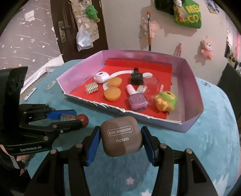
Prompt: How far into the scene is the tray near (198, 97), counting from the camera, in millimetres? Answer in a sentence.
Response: From the viewpoint of this photo, the tray near (198, 97) is 107 millimetres away.

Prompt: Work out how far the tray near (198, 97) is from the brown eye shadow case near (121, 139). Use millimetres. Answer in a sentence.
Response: Taking depth into account, the tray near (198, 97) and the brown eye shadow case near (121, 139) are 133 millimetres apart.

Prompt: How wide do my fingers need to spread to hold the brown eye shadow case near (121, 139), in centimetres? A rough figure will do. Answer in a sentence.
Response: The width across the brown eye shadow case near (121, 139) works out to 5 centimetres.

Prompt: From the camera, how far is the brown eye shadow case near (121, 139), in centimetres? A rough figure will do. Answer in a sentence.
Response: In this image, the depth of the brown eye shadow case near (121, 139) is roughly 10 centimetres.

